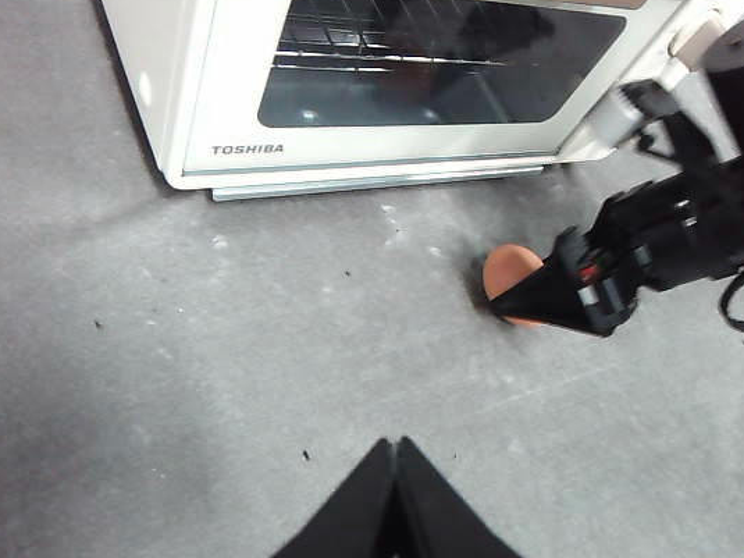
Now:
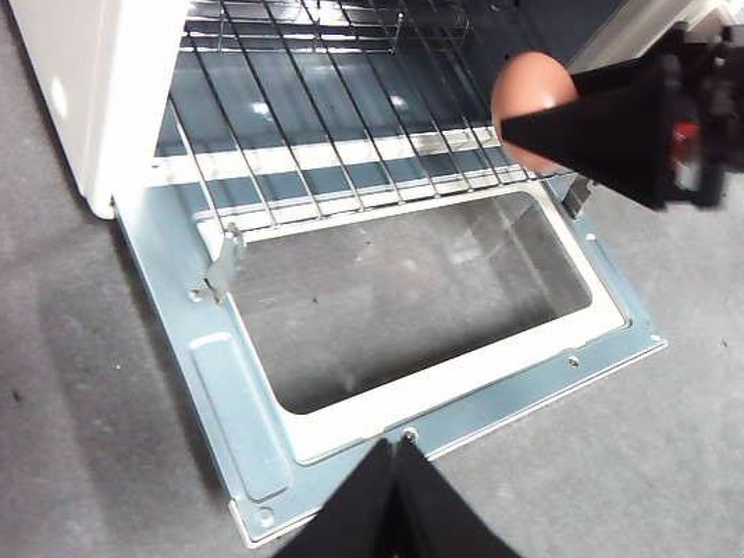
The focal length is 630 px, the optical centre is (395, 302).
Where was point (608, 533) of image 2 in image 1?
[616, 495]
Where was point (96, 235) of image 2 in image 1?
[168, 206]
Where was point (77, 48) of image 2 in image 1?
[162, 40]
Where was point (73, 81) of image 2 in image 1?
[157, 70]
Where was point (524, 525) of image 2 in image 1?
[534, 478]
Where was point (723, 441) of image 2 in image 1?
[739, 429]
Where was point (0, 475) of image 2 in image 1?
[81, 382]
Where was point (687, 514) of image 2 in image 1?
[699, 489]
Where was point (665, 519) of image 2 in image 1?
[675, 491]
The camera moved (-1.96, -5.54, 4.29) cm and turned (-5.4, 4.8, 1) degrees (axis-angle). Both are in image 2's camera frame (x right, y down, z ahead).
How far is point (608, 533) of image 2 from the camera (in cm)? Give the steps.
Match in image 1: (616, 495)
Lens distortion: small
With the camera's turn undone = (616, 495) rotated by (5.4, -4.8, -1) degrees = (557, 425)
Parallax in y = 425 - 533 = -108 px
Pixels from centre = 425 - 302 = 123 px
Depth = (focal length * move down - pixels from centre * move ahead) / parallax = (630 * (-5.54) - 123 * 4.29) / (-108) = (-3490.2 - 527.67) / (-108) = -4017.87 / (-108) = 37.2 cm
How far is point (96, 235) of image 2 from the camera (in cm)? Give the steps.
Match in image 1: (168, 206)
Lens distortion: small
With the camera's turn undone = (168, 206) rotated by (5.4, -4.8, -1) degrees = (99, 144)
Parallax in y = 144 - 235 = -91 px
Pixels from centre = 144 - 302 = -158 px
Depth = (focal length * move down - pixels from centre * move ahead) / parallax = (630 * (-5.54) - (-158) * 4.29) / (-91) = (-3490.2 - (-677.82)) / (-91) = -2812.38 / (-91) = 30.9 cm
